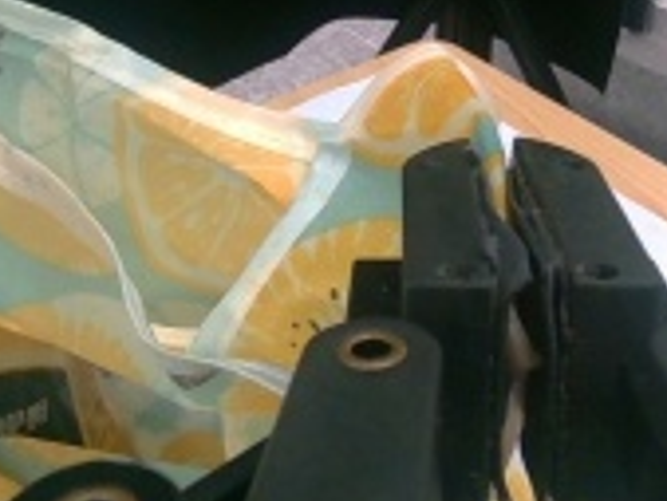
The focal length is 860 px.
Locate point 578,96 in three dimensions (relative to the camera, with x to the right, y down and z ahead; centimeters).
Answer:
(48.8, -30.5, 164.9)

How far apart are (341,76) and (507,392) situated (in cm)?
51.1

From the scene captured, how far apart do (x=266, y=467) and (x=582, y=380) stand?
0.104 ft

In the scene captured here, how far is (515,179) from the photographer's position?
102mm

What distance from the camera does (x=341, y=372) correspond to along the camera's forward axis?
2.73 inches

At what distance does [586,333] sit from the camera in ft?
0.248

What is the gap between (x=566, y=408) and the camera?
0.255ft

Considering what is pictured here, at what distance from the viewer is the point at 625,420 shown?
0.074m

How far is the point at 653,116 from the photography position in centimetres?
160.8

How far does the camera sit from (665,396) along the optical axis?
0.065 meters

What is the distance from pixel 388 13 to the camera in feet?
5.006

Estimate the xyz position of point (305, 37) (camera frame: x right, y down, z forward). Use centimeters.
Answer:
(-4.4, -36.7, 146.0)

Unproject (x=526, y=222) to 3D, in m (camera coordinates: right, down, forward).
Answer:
(0.021, -0.003, 0.090)

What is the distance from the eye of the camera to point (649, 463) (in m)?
0.069
